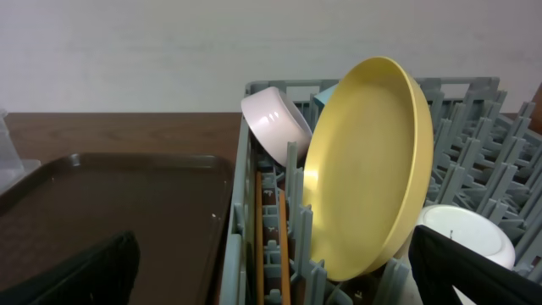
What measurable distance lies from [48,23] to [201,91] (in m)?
0.316

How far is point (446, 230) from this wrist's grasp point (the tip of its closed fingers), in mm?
148

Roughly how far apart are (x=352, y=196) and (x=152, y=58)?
0.490 metres

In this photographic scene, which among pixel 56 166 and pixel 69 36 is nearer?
pixel 56 166

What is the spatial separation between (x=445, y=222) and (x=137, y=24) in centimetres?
58.2

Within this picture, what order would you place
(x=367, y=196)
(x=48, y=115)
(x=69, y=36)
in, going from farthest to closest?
(x=48, y=115) > (x=69, y=36) > (x=367, y=196)

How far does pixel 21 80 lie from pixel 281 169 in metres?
0.615

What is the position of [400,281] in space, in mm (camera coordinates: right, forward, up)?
(87, 180, -86)

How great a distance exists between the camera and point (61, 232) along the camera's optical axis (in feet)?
1.039

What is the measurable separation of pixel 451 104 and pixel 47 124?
0.801 m

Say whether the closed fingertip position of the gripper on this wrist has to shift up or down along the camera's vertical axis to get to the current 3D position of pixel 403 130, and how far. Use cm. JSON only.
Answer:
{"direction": "up", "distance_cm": 5.0}

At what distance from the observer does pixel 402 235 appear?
6.07 inches

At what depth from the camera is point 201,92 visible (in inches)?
23.15

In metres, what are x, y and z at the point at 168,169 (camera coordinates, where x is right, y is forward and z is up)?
(-0.155, 0.425, -0.028)

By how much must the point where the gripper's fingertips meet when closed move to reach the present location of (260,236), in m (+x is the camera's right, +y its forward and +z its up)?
(-0.008, 0.195, -0.055)

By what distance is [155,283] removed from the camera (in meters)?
0.261

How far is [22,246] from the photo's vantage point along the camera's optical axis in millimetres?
299

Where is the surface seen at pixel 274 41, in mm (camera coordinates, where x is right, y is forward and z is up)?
(12, 533, 212)

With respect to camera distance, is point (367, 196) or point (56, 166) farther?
point (56, 166)

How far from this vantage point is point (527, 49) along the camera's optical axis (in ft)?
1.769

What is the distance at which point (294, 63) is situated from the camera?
553mm

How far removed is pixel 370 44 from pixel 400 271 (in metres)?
0.472

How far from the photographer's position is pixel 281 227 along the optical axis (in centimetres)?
30.3

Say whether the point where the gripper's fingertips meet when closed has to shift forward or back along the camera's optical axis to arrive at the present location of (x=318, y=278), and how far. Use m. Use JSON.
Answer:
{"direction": "forward", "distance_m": 0.080}

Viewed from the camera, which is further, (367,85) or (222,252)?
(222,252)

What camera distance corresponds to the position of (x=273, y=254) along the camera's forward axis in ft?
0.902

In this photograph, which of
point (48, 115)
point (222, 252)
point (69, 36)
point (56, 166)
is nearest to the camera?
point (222, 252)
